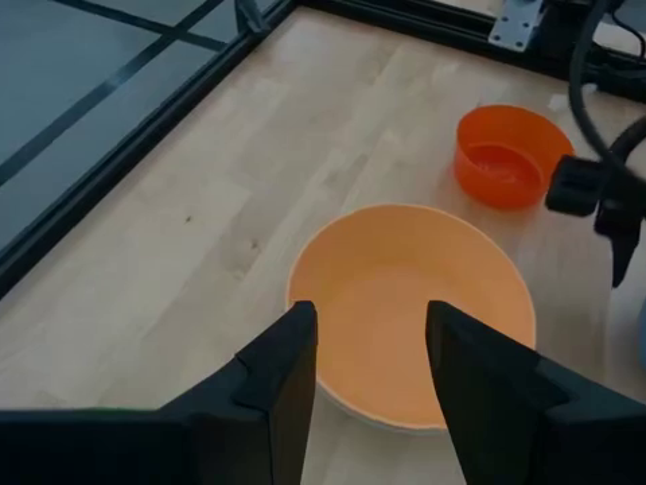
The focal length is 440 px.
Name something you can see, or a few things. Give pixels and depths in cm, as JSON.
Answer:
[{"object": "red bowl", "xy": [510, 155], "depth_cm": 48.1}, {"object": "orange bowl", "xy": [405, 315], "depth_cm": 35.3}]

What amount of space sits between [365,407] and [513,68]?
1.661 feet

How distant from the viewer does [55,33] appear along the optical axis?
5.990 ft

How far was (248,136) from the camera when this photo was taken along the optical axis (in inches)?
19.29

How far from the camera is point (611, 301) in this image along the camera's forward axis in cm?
38.3

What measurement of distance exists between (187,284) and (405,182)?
24.0 cm

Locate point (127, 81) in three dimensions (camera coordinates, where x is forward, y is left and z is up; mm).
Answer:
(1665, 740, 608)

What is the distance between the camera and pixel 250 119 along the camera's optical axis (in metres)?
0.507

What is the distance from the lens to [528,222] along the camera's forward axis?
17.02 inches

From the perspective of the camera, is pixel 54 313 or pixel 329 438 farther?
pixel 54 313

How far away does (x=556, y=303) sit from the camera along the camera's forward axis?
0.380 meters

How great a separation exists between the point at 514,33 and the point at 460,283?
432 millimetres

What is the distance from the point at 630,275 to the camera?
399 millimetres

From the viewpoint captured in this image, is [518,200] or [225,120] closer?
[518,200]

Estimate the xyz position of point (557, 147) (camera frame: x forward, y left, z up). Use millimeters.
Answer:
(443, -244, 98)

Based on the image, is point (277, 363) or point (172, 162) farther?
point (172, 162)

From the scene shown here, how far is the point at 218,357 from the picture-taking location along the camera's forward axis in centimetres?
34.4

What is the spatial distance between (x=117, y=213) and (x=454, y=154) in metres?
0.357
